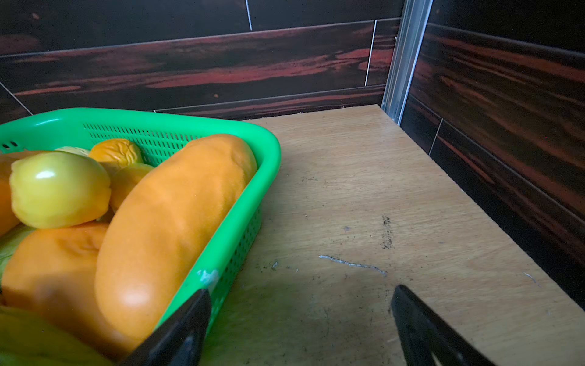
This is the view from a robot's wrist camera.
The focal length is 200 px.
How long is a straight line from the fingertips to the biggest orange mango near (171, 228)?
[A] 9 cm
[B] 14 cm
[C] 5 cm
=> [A]
